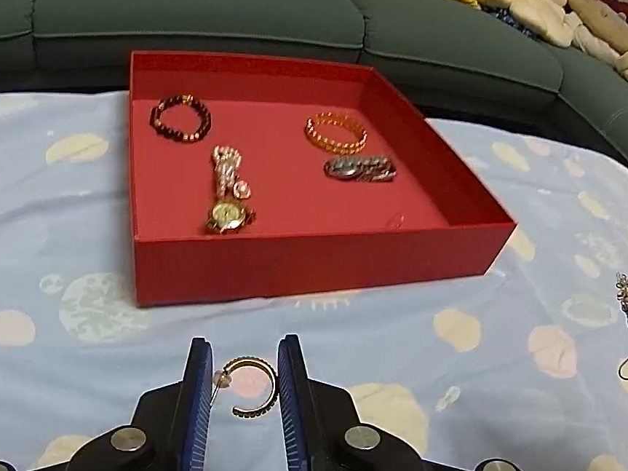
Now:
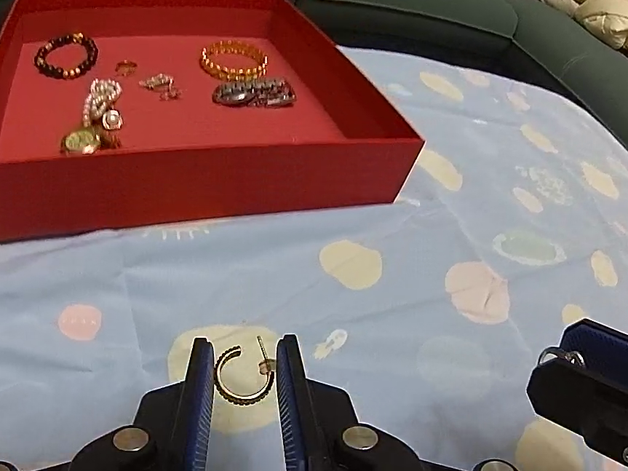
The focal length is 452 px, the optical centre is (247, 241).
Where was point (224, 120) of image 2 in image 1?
[338, 194]
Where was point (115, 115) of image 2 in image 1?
[244, 185]
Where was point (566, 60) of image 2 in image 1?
[609, 115]
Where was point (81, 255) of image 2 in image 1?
[239, 321]
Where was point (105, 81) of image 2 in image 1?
[224, 148]
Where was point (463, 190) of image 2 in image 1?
[536, 260]
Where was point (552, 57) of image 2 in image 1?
[596, 111]
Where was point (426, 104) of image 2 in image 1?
[500, 176]
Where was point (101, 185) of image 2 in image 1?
[266, 261]
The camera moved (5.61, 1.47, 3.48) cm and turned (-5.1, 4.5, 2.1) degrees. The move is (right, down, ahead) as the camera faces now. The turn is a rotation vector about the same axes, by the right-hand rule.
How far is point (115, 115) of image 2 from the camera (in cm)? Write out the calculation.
In image 1: (244, 185)
Lens distortion: too large to triangulate
Depth by eye ≈ 27.0 cm
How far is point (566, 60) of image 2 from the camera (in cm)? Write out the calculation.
In image 1: (609, 115)
Lens distortion: too large to triangulate
Depth by eye ≈ 87.5 cm
